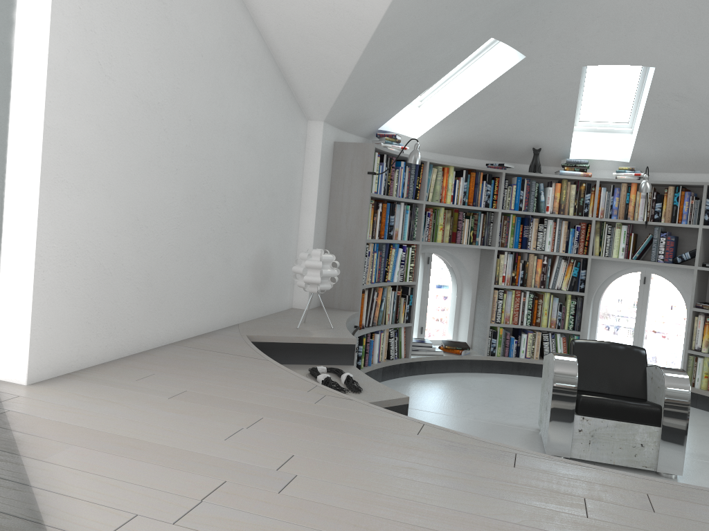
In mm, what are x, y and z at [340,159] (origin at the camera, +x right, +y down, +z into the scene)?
(-110, -716, 4999)

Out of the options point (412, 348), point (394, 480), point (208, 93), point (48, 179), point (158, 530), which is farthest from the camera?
point (412, 348)

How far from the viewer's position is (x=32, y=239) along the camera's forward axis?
234 centimetres

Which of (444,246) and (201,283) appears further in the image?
(444,246)

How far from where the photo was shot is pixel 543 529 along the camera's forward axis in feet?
5.18

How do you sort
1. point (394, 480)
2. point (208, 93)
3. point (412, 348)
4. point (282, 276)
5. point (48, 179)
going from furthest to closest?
1. point (412, 348)
2. point (282, 276)
3. point (208, 93)
4. point (48, 179)
5. point (394, 480)

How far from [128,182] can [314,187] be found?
210cm

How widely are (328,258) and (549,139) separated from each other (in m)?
3.18

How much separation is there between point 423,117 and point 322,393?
12.5 ft

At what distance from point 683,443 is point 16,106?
4.03 m

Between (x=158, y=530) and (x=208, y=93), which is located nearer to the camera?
(x=158, y=530)

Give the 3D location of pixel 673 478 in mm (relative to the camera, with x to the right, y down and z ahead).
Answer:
(1993, 1450, 3836)

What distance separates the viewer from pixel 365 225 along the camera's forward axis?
4941 mm

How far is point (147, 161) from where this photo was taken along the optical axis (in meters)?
2.94

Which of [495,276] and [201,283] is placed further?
[495,276]

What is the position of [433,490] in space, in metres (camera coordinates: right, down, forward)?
(0.23, 0.70, 1.75)

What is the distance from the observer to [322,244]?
5.01 metres

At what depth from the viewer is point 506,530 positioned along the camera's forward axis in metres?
1.55

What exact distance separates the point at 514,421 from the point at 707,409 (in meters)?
2.09

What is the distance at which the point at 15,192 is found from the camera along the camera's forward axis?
236 cm

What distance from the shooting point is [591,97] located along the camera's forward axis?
1829 cm

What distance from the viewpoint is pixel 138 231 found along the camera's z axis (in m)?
2.92

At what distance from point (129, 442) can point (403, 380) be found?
394 centimetres
